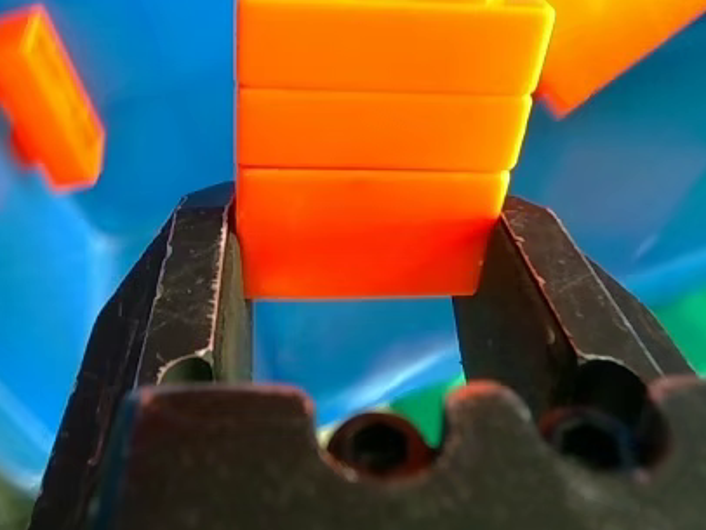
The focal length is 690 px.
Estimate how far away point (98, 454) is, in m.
0.07
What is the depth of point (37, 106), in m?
0.16
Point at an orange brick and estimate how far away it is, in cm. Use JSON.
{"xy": [379, 132], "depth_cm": 8.0}
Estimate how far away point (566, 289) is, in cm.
7.2
